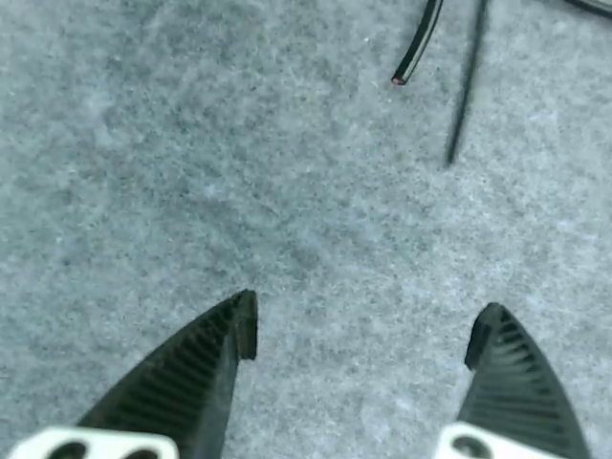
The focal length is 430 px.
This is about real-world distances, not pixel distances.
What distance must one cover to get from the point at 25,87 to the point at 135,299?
8.8 cm

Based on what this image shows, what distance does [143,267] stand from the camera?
0.159 m

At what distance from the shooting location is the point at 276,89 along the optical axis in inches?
6.34

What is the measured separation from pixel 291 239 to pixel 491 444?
9.9 centimetres

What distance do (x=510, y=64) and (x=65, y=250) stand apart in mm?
178

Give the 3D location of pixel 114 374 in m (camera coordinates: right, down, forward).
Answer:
(-0.067, 0.054, 0.158)

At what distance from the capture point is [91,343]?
0.158 m

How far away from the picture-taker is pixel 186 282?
0.521 feet

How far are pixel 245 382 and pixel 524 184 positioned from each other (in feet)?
0.416

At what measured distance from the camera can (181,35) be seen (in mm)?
162

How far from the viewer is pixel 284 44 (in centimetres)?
16.2

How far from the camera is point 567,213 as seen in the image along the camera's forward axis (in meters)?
0.163

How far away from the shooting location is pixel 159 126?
160mm

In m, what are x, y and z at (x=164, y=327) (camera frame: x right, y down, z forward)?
(-0.049, 0.037, 0.159)

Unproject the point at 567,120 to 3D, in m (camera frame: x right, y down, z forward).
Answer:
(0.101, -0.039, 0.164)

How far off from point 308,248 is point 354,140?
4.4cm

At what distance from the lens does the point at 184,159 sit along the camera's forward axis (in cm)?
16.0

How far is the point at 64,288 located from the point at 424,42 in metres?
0.158
